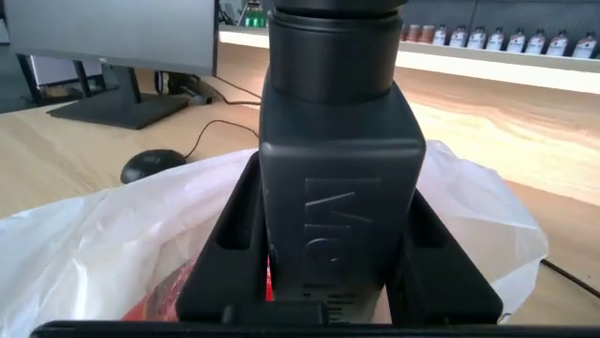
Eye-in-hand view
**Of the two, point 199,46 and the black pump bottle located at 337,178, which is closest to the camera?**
The black pump bottle located at 337,178.

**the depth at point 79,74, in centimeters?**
104.3 cm.

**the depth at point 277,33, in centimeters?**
6.8 cm.

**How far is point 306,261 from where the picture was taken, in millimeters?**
85 mm.

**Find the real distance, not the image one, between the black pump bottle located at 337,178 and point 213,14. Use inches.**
21.7 in.

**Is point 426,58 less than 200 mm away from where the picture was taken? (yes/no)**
No.

